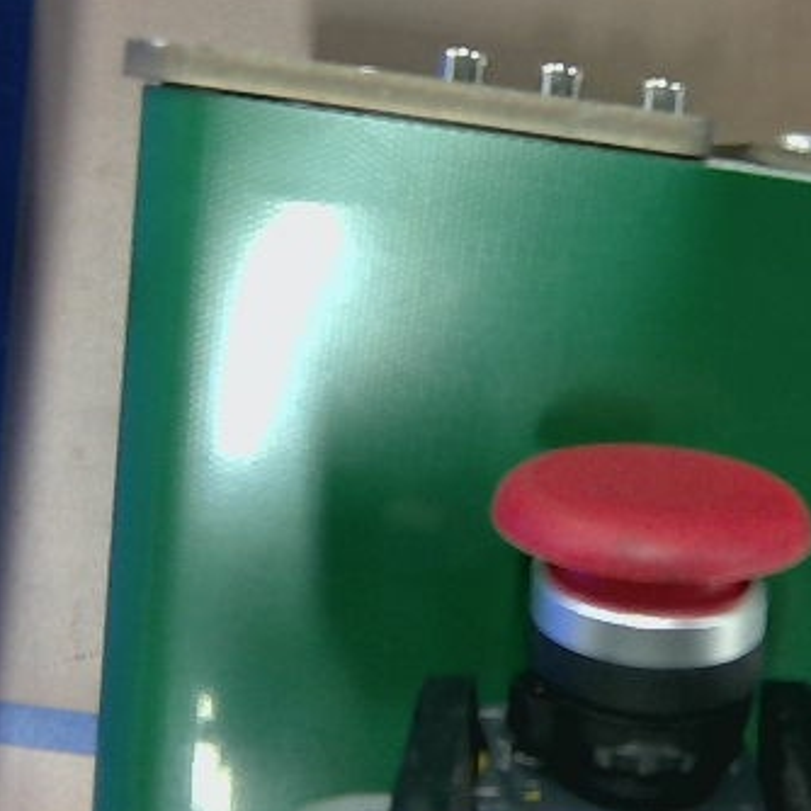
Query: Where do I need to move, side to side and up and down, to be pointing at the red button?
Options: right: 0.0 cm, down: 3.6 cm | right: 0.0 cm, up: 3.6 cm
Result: right: 0.0 cm, up: 3.6 cm
